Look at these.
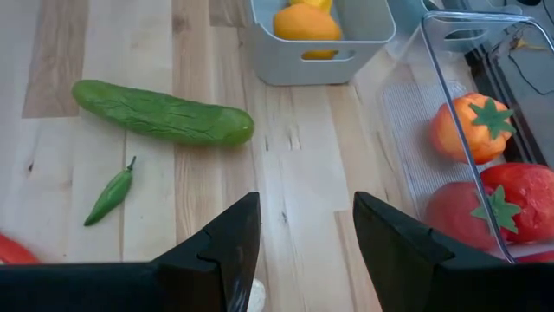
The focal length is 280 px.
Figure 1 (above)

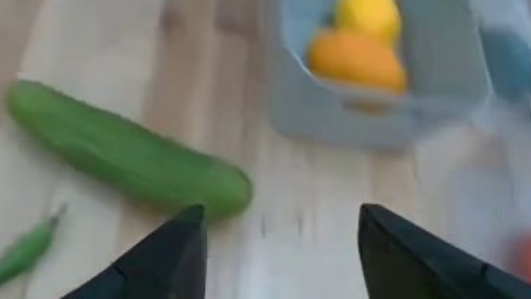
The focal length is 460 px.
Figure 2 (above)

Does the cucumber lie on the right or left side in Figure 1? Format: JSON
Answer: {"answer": "left"}
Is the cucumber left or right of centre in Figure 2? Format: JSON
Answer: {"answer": "left"}
